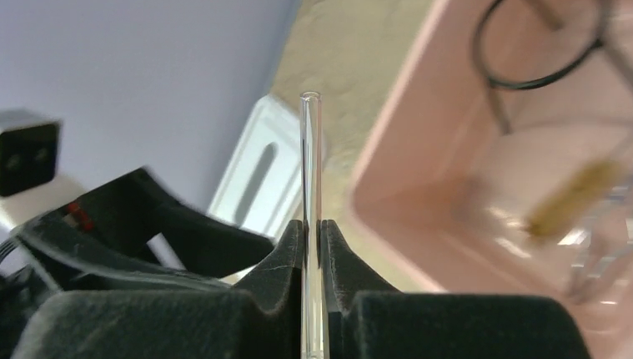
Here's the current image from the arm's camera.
- Check: the spot at (565, 139) nearer than 20 in to camera? Write 1 for yes and 0 for no.
= 1
- Check: the spot at (335, 48) nearer than 10 in to camera? Write 1 for yes and 0 for no.
= 0
- Check: the spot at (25, 295) nearer than 20 in to camera? Write 1 for yes and 0 for no.
= 1
